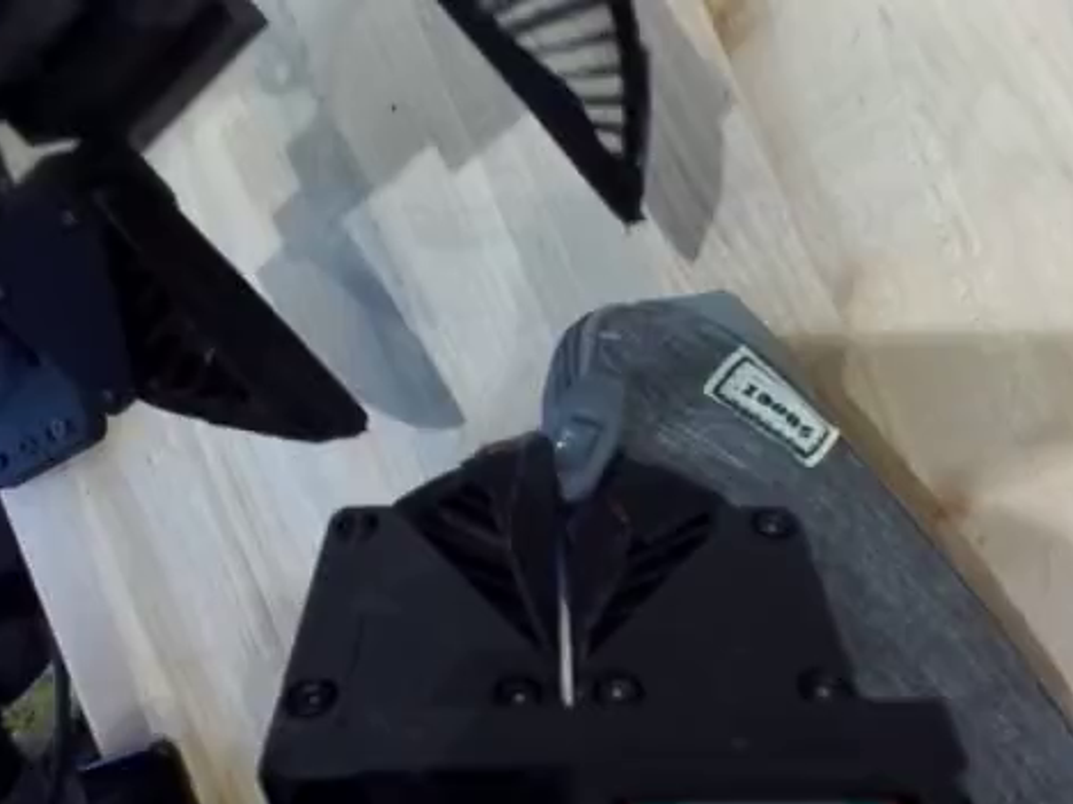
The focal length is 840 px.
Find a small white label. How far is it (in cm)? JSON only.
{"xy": [771, 411], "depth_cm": 21.5}
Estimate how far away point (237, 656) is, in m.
0.344
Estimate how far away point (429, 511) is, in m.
0.171
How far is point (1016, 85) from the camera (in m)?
0.250
